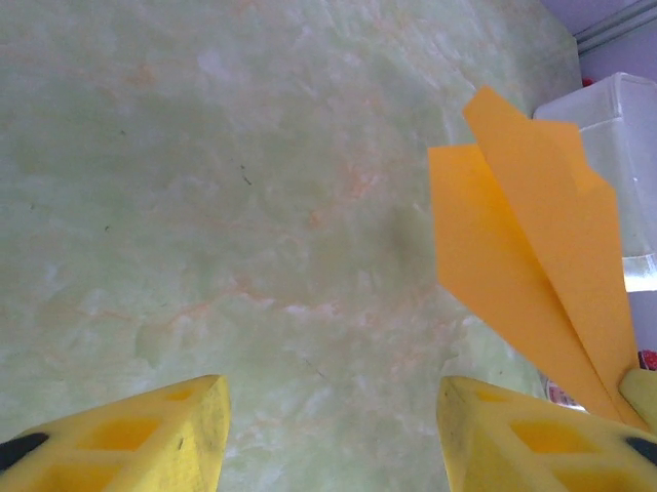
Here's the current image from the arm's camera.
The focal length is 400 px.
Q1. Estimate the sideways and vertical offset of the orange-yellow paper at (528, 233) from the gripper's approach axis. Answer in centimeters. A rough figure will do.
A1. 11 centimeters right; 3 centimeters down

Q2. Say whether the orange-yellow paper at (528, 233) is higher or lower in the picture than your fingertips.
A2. higher

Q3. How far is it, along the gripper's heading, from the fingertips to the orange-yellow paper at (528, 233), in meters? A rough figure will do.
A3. 0.13 meters

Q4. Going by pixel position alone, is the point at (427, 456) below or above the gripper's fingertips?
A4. below

